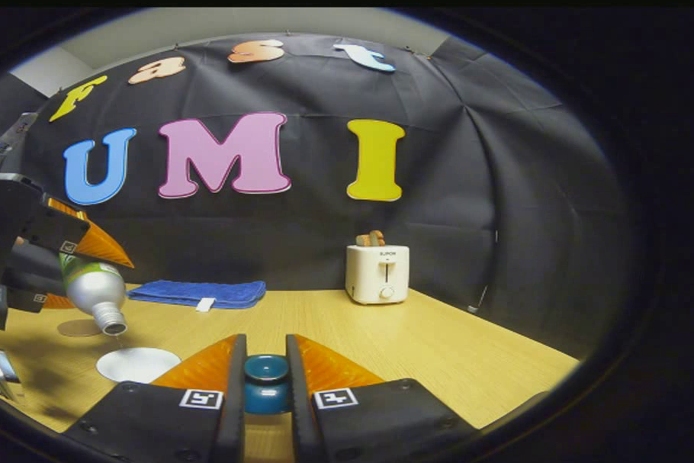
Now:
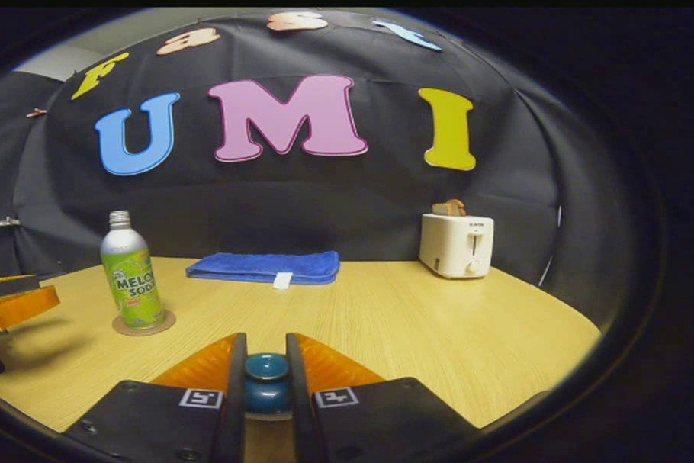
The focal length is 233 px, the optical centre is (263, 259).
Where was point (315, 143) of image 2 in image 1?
[243, 182]
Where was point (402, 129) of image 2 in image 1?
[327, 164]
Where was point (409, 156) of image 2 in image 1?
[331, 191]
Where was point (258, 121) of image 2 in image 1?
[197, 161]
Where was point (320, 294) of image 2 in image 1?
[237, 317]
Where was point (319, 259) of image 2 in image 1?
[245, 288]
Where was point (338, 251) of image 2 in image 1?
[265, 281]
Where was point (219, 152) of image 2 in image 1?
[161, 189]
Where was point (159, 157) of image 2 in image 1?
[112, 191]
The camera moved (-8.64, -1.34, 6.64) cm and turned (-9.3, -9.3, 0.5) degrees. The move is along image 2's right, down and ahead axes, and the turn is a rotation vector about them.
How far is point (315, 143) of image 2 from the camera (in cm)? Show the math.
Match in image 1: (243, 182)
Lens distortion: too large to triangulate
Estimated depth ≈ 46.8 cm
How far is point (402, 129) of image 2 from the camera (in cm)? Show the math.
Match in image 1: (327, 164)
Lens distortion: too large to triangulate
Estimated depth ≈ 39.2 cm
